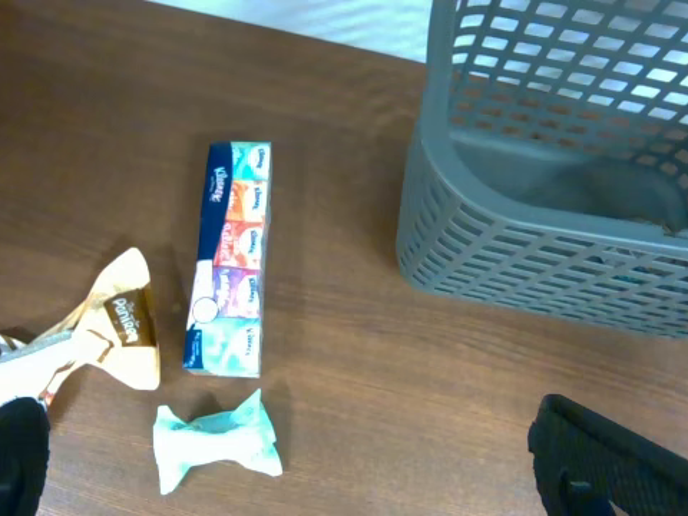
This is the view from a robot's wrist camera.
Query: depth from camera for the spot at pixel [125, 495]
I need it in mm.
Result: Around 438 millimetres.
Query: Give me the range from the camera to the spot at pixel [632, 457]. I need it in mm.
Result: The spot at pixel [632, 457] sits about 71 millimetres away.
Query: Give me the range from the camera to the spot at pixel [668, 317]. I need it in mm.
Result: Maybe 462 millimetres.
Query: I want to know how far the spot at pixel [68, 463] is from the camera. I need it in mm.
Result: Roughly 440 millimetres from the viewpoint.
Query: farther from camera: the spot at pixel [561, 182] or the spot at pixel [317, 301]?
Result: The spot at pixel [561, 182] is further away.
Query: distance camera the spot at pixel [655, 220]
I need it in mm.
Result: I'd say 619 millimetres.
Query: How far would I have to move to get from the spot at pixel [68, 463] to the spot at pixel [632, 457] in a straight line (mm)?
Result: Close to 518 millimetres.
